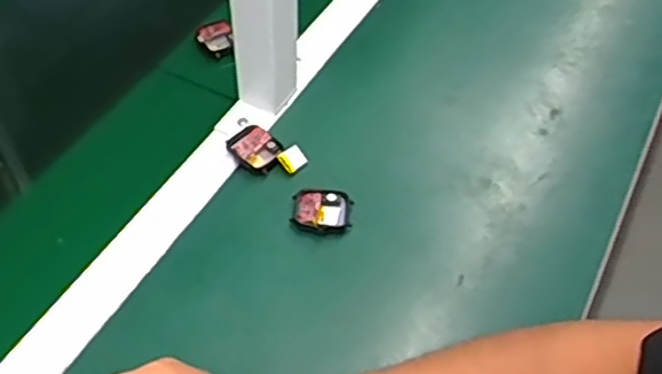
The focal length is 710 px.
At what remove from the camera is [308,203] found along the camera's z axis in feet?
1.819

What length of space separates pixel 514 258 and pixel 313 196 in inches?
6.44

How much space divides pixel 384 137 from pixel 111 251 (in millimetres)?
244

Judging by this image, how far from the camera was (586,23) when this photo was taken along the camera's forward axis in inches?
27.57

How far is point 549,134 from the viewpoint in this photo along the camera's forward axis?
0.615m

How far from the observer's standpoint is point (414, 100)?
63.5 cm

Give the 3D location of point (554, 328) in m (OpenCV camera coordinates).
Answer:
(0.138, 0.087, 0.436)

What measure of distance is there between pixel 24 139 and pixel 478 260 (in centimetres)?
67.6

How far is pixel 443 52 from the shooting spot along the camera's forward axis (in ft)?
2.215

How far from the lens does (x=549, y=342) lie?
1.398 feet

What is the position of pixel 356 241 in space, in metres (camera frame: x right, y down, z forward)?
(0.020, 0.042, 0.547)

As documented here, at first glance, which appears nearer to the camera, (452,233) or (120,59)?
(452,233)

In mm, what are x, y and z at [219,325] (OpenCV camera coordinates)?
(-79, 98, 501)

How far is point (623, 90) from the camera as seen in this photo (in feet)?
2.174

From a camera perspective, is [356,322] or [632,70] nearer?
[356,322]

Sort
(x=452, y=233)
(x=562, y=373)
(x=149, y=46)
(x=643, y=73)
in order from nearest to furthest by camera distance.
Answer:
(x=562, y=373), (x=452, y=233), (x=643, y=73), (x=149, y=46)

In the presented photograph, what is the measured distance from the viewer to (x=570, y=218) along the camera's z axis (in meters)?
0.578

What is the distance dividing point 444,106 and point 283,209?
7.17 inches

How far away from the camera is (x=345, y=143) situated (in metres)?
0.594

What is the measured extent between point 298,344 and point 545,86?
33.5 cm

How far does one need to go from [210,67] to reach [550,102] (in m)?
0.313

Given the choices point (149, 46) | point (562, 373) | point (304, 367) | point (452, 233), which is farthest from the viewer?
point (149, 46)

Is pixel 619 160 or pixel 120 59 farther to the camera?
pixel 120 59
